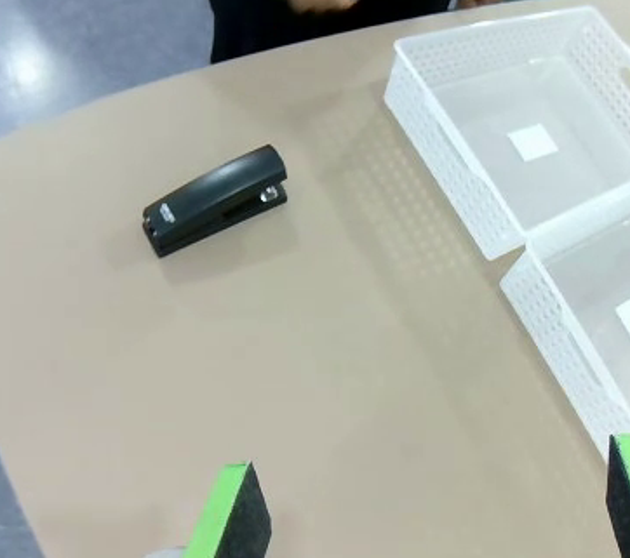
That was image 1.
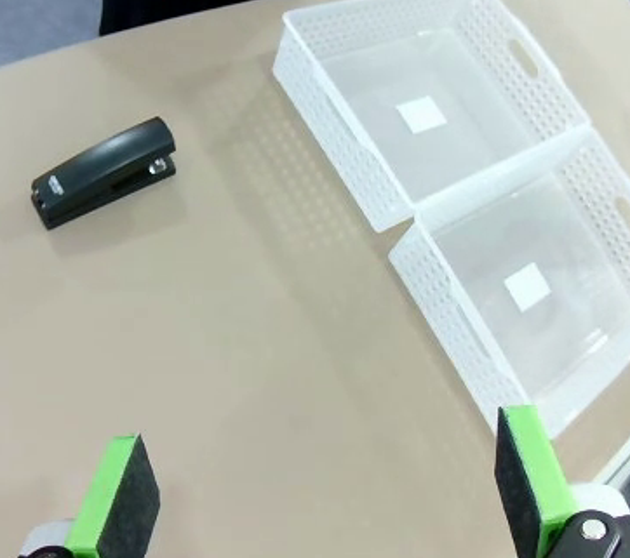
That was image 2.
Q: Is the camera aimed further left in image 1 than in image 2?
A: yes
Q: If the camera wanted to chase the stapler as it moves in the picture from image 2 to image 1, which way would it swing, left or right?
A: right
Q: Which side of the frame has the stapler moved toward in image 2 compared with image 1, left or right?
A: left
